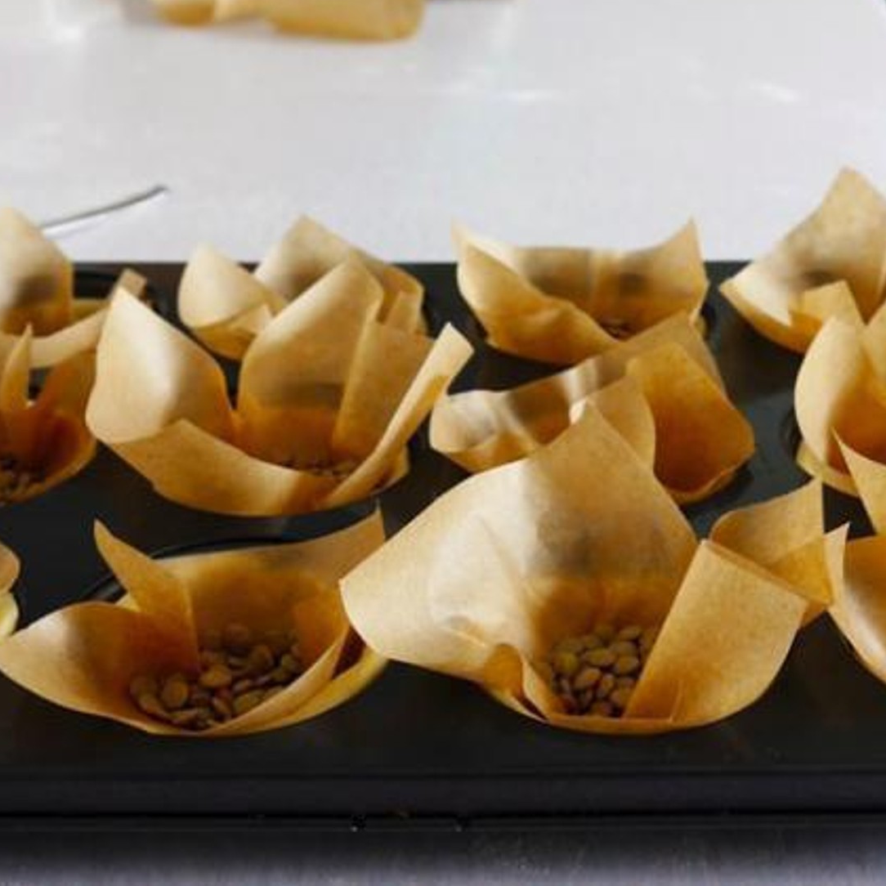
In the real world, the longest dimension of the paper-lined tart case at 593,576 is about 10 centimeters.
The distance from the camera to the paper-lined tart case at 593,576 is 57 centimeters.
